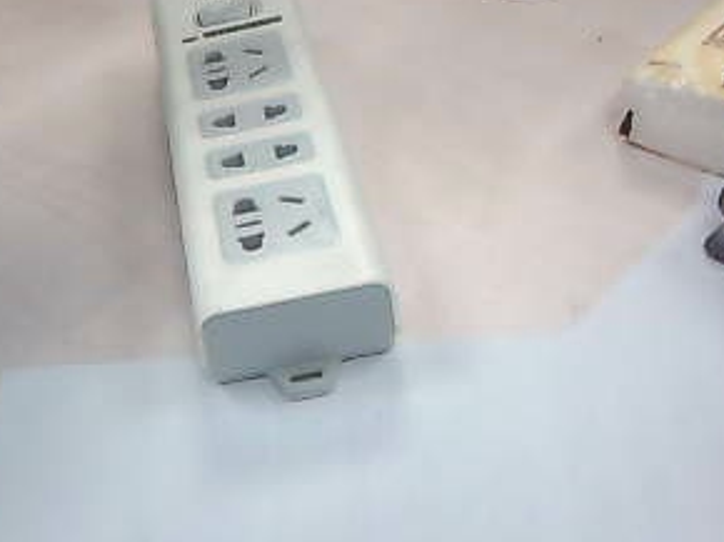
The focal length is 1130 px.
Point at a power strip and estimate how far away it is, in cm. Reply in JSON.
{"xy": [288, 278], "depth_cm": 31.6}
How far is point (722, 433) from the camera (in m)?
0.297
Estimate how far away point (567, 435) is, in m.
0.304
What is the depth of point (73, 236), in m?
0.403
